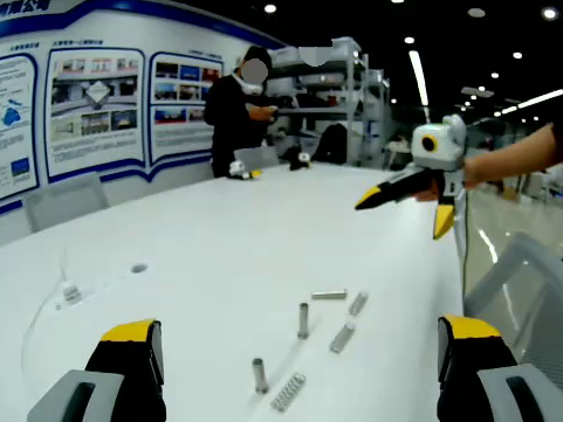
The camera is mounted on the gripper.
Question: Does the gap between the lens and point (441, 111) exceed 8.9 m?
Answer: Nope

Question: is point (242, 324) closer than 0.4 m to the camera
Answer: Yep

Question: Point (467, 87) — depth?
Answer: 3.91 m

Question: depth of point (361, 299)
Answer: 0.38 m

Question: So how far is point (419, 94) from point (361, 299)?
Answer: 5.66 m

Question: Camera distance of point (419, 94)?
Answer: 4.41 m

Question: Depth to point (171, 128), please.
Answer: 2.23 m

